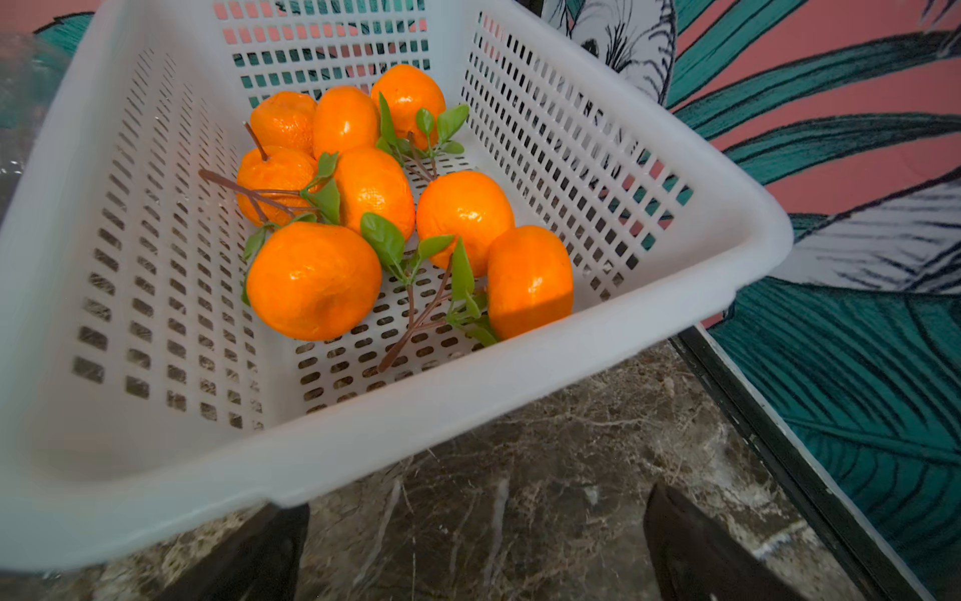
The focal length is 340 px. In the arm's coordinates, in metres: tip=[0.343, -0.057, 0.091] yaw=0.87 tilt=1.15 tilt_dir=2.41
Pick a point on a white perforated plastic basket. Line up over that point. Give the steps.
White perforated plastic basket: at (519, 374)
Where the gripper would land: (464, 541)
Gap right in the image ≈ 0.011 m
Gap up in the image ≈ 0.026 m
Image right, in the arm's axes = (cos(yaw), sin(yaw)) = (cos(0.87), sin(0.87)) = (0.645, 0.764)
Image up, in the arm's axes = (-sin(yaw), cos(yaw)) = (-0.764, 0.645)
Move = gap right * image right + gap up * image up = 0.011 * (0.645, 0.764) + 0.026 * (-0.764, 0.645) = (-0.013, 0.025) m
Target = tip + move = (0.343, -0.057) + (-0.013, 0.025) = (0.330, -0.032) m
Distance to move = sqrt((-0.013)^2 + 0.025^2) = 0.028 m
Already lined up (within 0.02 m)? 0.028 >= 0.02, so no
